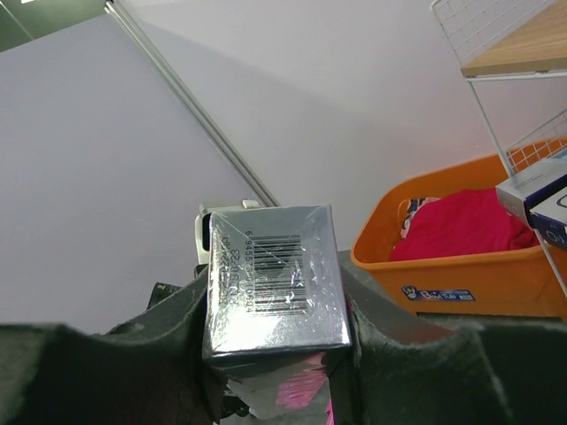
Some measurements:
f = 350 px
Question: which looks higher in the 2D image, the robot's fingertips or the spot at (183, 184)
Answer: the spot at (183, 184)

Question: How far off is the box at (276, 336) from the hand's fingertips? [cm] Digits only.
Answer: 6.3

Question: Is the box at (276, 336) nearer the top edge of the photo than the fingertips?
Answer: no

